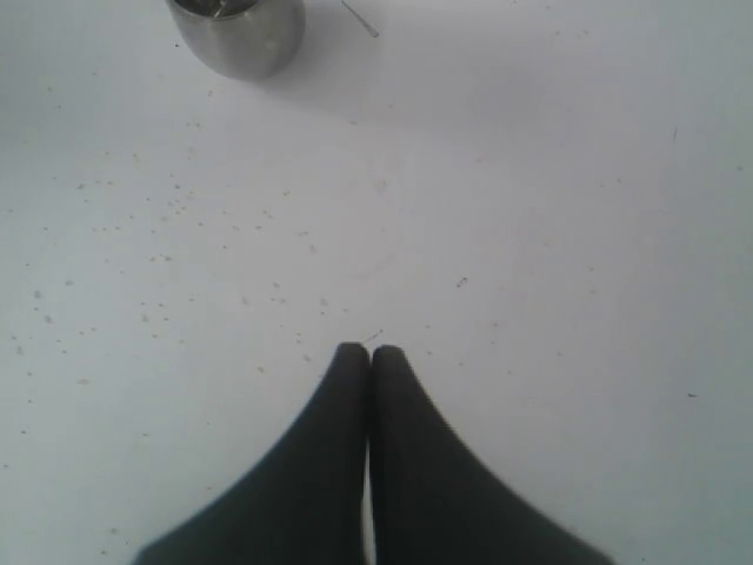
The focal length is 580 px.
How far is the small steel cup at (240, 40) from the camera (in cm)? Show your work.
Physical size ≈ 7.4 cm
Edges: (185, 40), (300, 40)
Apparent size = 300 − 185 = 115 px
Depth = focal length × physical size ÷ apparent size = 580 × 7.4 ÷ 115 = 37.3 cm
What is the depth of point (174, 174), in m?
0.392
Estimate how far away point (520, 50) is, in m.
0.399
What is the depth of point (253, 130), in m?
0.397
